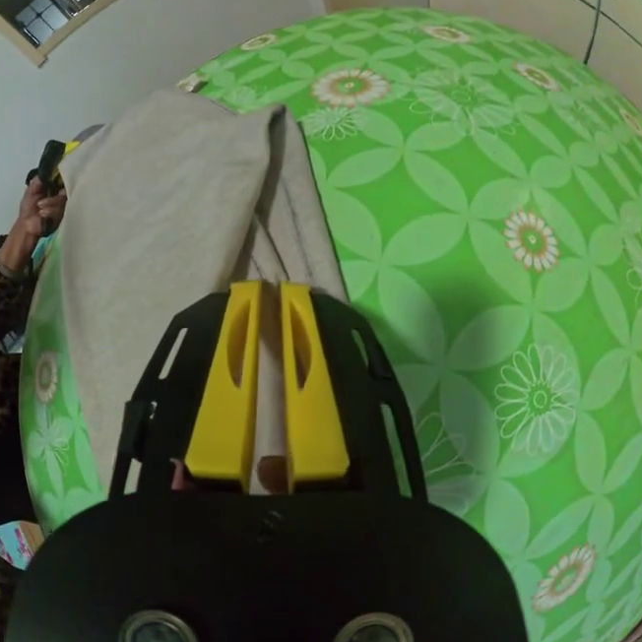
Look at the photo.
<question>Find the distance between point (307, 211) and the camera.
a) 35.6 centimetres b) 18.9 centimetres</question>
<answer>b</answer>
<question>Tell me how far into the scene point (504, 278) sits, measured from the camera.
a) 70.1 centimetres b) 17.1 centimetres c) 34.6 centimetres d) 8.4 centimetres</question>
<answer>b</answer>
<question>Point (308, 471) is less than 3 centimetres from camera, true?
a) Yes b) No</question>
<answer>b</answer>
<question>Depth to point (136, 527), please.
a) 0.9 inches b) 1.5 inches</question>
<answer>b</answer>
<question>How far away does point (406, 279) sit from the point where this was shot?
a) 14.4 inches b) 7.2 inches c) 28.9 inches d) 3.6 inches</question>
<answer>b</answer>
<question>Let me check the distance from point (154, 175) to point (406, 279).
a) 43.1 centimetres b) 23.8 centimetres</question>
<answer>b</answer>
